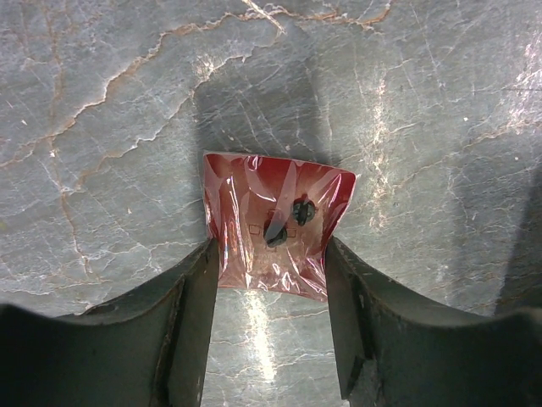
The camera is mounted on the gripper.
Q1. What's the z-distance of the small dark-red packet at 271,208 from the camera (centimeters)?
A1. 14.0cm

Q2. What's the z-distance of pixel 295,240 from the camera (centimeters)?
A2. 14.8cm

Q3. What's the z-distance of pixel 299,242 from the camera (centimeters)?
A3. 14.8cm

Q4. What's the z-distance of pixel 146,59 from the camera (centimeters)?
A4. 11.7cm

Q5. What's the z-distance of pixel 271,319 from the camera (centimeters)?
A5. 17.3cm

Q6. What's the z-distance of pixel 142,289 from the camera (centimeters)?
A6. 9.0cm

